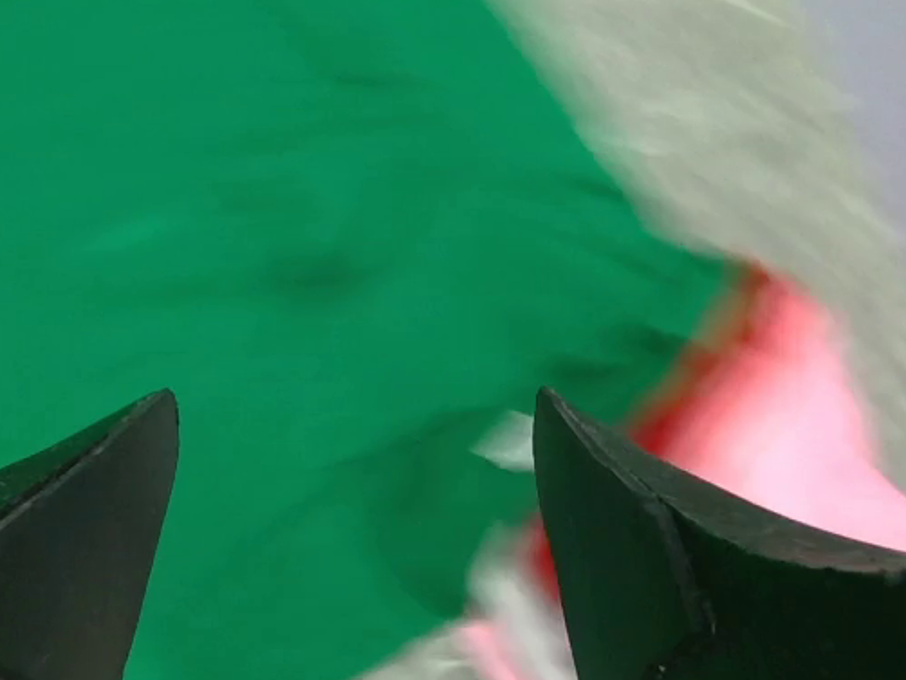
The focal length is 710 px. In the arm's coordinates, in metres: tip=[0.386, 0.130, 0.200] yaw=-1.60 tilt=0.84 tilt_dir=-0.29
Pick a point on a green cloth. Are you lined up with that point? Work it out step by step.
Green cloth: at (224, 148)
Going straight down, the gripper lands at: (258, 332)
Gap right in the picture ≈ -0.014 m
Gap up in the picture ≈ 0.083 m
Picture right, in the arm's axes = (cos(yaw), sin(yaw)) = (cos(-1.60), sin(-1.60)) = (-0.029, -1.000)
Picture up, in the arm's axes = (-sin(yaw), cos(yaw)) = (1.000, -0.029)
Move = gap right · picture right + gap up · picture up = -0.014 · (-0.029, -1.000) + 0.083 · (1.000, -0.029) = (0.083, 0.012) m
New position = tip + move = (0.386, 0.130) + (0.083, 0.012) = (0.469, 0.142) m
Distance to move = √(0.083² + 0.012²) = 0.084 m
Lined up (within 0.02 m)? 0.084 ≥ 0.02, so no
